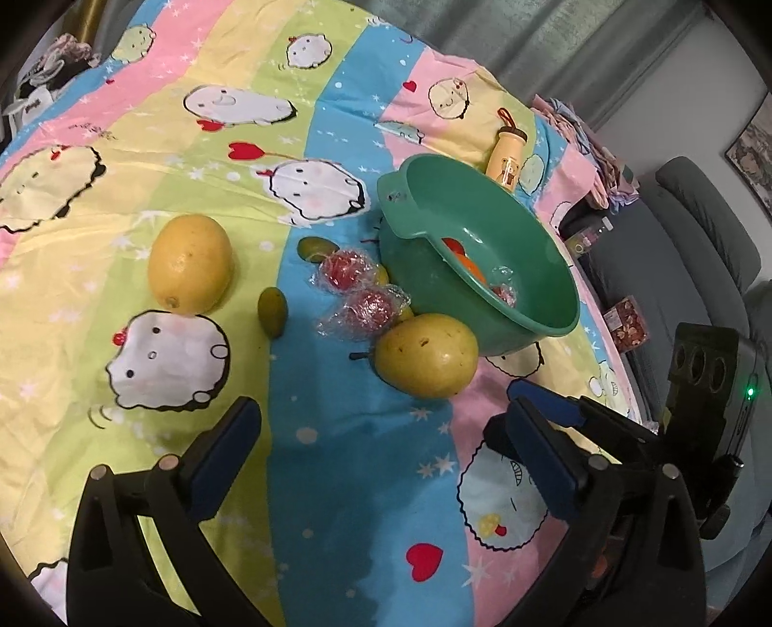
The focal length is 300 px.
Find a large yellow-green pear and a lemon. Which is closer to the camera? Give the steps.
Large yellow-green pear: pixel (427, 355), depth ≈ 16.1 cm
Lemon: pixel (189, 264), depth ≈ 12.2 cm
Comparison: 12.2 < 16.1
Answer: lemon
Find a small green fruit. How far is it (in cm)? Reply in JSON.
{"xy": [272, 310], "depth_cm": 16.4}
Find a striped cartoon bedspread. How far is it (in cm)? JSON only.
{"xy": [337, 482], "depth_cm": 13.5}
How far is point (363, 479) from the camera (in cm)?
14.2
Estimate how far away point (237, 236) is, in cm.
18.9
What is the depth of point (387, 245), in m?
0.225
